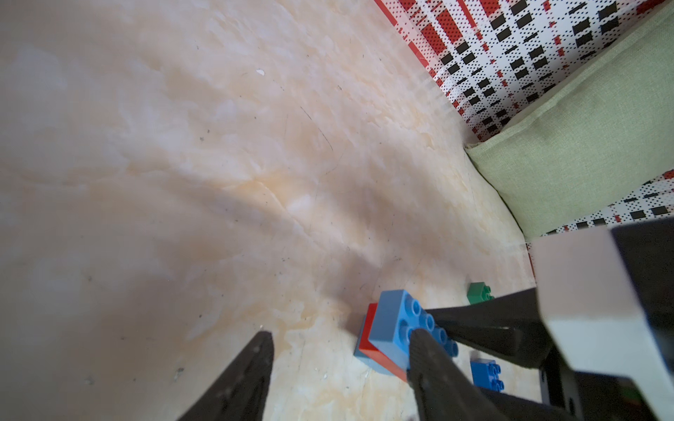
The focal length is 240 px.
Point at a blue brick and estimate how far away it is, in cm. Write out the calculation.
Pixel: (401, 316)
Edges: (386, 356), (428, 314)
Span in pixels = √((428 - 386)² + (356 - 314)²) = 59 px
Real span ≈ 3.6 cm
Distance = focal length · real span / span in pixels = 240 · 3.6 / 59 = 14.6 cm
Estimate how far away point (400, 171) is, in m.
0.311
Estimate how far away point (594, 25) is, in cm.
43.7
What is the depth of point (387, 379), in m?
0.200
